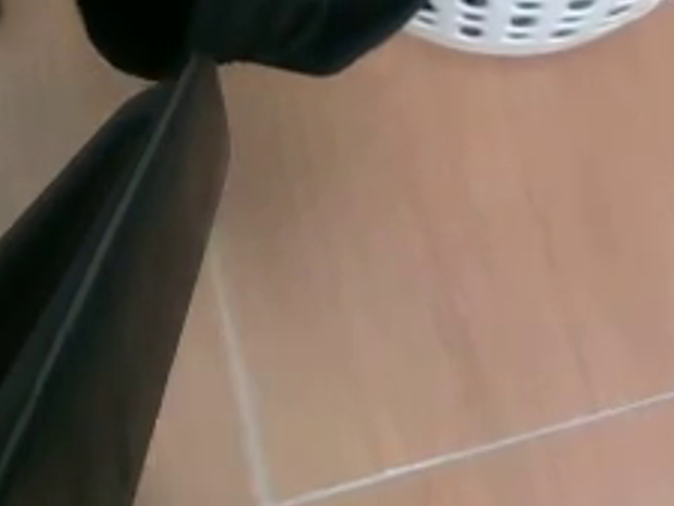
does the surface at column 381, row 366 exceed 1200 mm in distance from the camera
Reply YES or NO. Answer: NO
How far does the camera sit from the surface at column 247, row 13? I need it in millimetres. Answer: ~379 mm
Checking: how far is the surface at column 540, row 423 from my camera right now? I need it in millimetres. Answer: ~661 mm
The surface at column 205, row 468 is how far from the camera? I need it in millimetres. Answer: ~678 mm
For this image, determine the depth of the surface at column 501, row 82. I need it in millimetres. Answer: ~689 mm
